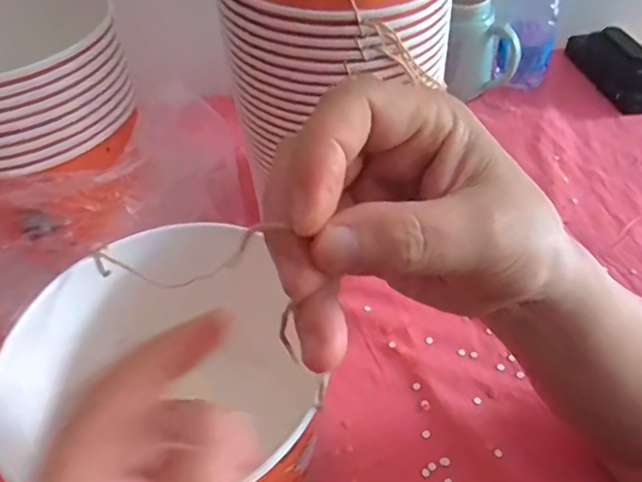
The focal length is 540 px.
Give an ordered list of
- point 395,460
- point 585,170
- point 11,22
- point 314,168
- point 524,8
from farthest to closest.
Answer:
point 524,8 > point 585,170 > point 11,22 > point 395,460 > point 314,168

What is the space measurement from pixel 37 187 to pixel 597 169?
0.509 meters

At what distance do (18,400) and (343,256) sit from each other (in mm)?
203

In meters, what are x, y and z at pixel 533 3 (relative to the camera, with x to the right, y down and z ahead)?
(0.247, -0.275, 0.612)

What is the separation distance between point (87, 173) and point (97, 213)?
1.17 inches

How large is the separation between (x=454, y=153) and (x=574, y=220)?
383mm

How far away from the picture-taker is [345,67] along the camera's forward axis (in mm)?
331

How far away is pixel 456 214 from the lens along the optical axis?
0.498 feet

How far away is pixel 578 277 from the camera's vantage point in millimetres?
197

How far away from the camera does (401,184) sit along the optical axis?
0.174 m

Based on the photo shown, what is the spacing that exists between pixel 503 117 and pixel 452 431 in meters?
0.375

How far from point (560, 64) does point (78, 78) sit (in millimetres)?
575

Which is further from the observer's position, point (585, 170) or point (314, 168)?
point (585, 170)

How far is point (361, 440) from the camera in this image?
1.206 feet

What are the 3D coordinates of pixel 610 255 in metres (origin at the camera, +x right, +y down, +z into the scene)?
(0.261, 0.013, 0.468)

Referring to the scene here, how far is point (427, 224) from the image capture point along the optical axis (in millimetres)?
145

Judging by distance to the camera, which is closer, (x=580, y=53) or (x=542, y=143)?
(x=542, y=143)

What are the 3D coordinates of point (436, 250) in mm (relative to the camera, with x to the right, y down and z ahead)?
(32, 3, 146)

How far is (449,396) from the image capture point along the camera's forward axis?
0.383m

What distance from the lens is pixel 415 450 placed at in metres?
0.360

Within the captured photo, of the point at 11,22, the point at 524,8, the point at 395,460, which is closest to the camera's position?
the point at 395,460

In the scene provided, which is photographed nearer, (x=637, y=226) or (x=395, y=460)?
(x=395, y=460)

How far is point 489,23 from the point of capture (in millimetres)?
578
